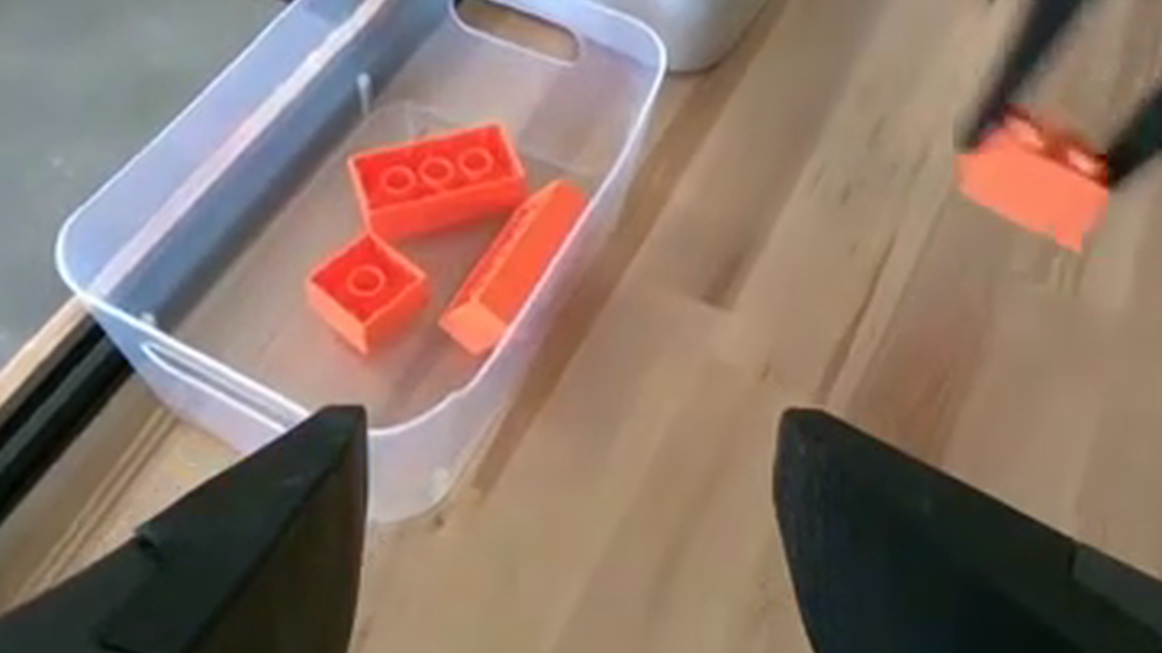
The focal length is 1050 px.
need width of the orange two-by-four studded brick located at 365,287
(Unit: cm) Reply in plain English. About 3.7 cm.
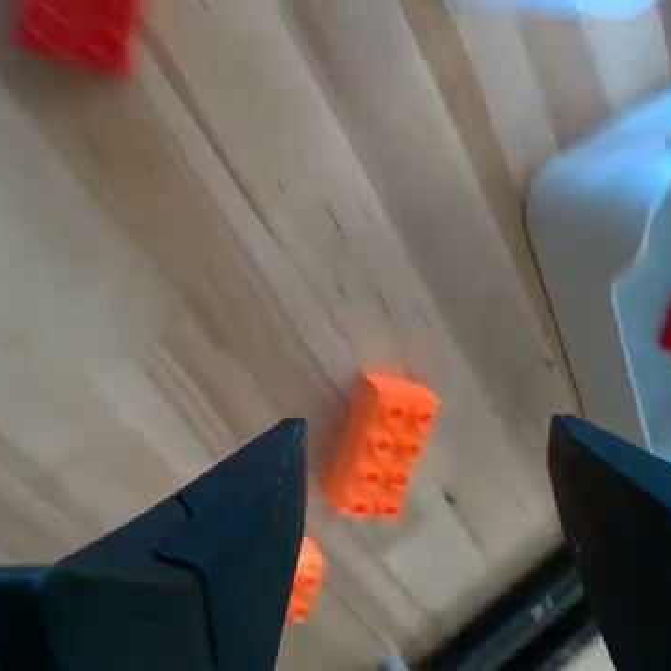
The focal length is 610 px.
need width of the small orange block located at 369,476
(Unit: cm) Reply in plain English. About 3.5 cm.
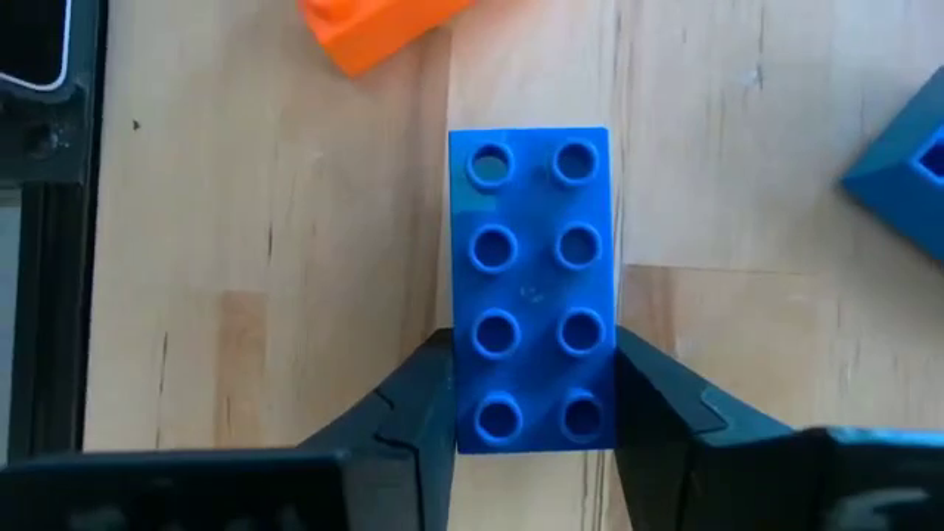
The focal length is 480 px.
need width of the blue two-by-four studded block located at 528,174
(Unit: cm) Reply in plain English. About 3.0 cm.
